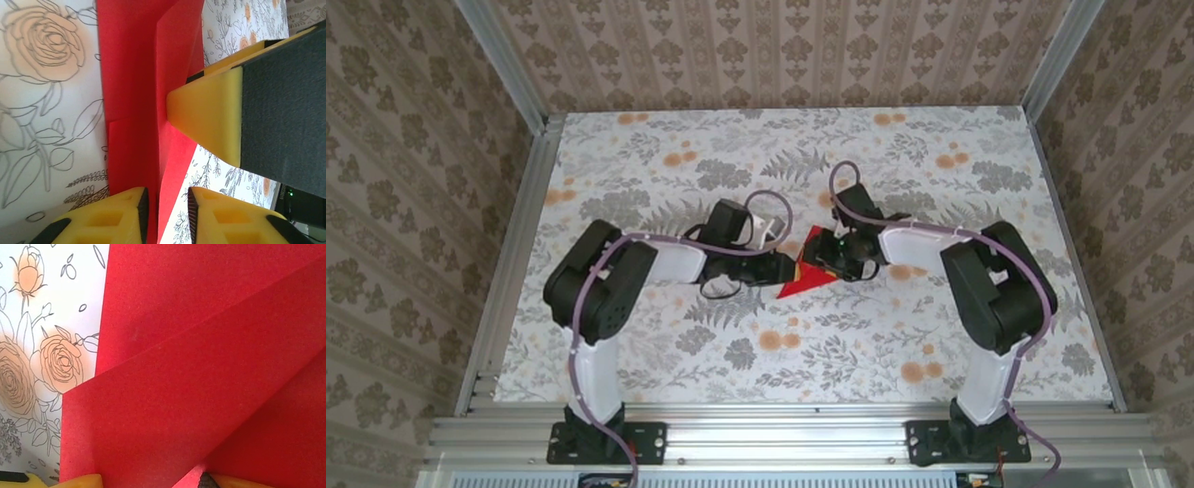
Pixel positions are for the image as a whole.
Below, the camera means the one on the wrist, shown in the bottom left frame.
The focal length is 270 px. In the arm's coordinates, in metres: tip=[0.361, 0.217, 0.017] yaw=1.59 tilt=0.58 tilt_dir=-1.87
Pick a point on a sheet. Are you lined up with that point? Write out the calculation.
Sheet: at (241, 320)
Where the gripper would land: (156, 485)
Error right in the image ≈ 0.026 m
Error up in the image ≈ 0.056 m
Image right, in the arm's axes = (cos(yaw), sin(yaw)) = (cos(1.59), sin(1.59)) = (-0.019, 1.000)
Image up, in the arm's axes = (-sin(yaw), cos(yaw)) = (-1.000, -0.019)
Move = error right × image right + error up × image up = 0.026 × (-0.019, 1.000) + 0.056 × (-1.000, -0.019) = (-0.056, 0.025) m
Goal = tip + move = (0.361, 0.217) + (-0.056, 0.025) = (0.305, 0.242) m
Length of the move = √((-0.056)² + 0.025²) = 0.061 m
Lined up (within 0.02 m)? 0.061 ≥ 0.02, so no
